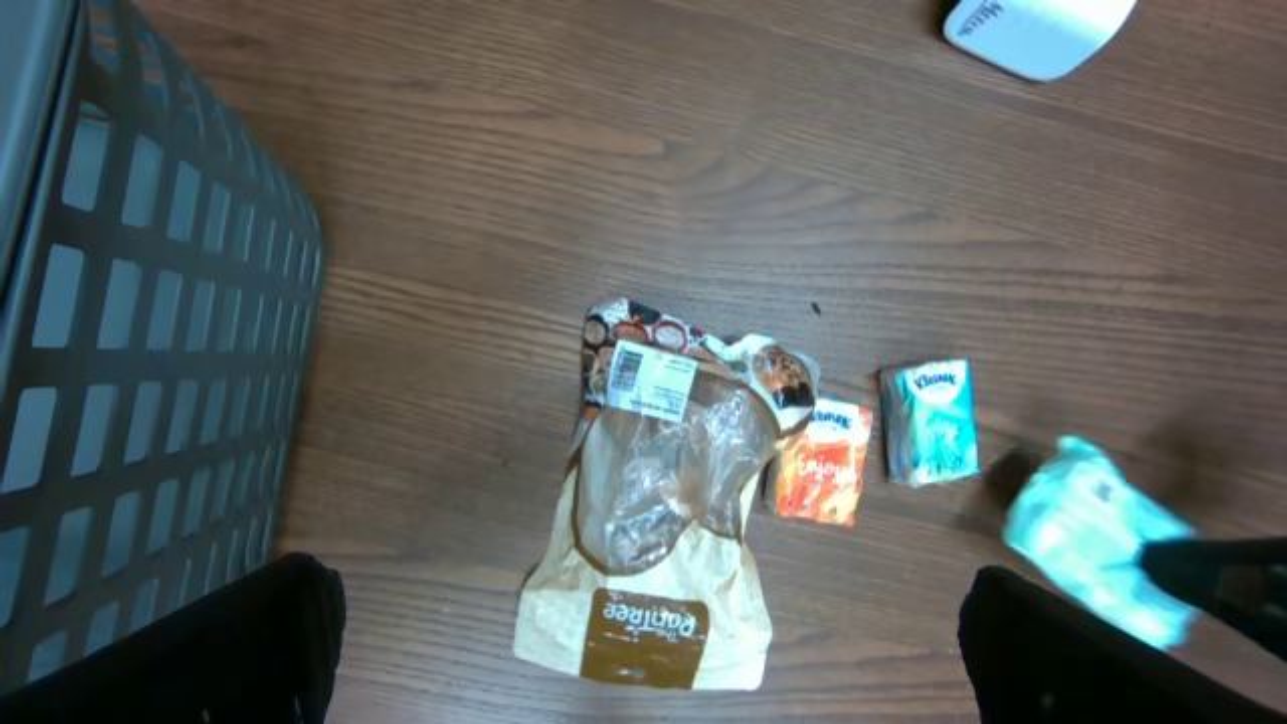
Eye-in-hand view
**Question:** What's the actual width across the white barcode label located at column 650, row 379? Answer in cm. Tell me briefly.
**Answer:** 5 cm wide.

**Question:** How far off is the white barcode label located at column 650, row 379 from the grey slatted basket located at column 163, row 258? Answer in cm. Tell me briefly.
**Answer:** About 23 cm apart.

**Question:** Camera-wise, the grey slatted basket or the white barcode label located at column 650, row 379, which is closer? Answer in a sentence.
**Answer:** That's the grey slatted basket.

